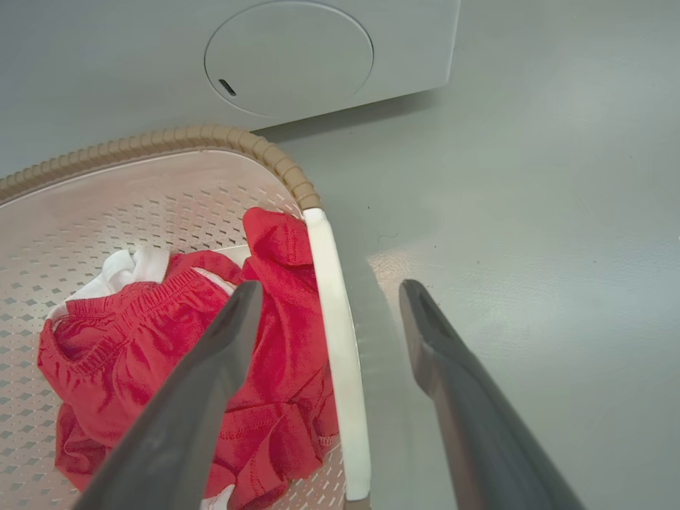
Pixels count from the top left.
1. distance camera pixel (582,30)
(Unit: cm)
28.1
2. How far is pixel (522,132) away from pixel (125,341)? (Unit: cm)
34.6
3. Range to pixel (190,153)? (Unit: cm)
18.2
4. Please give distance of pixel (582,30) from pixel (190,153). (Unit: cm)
31.2
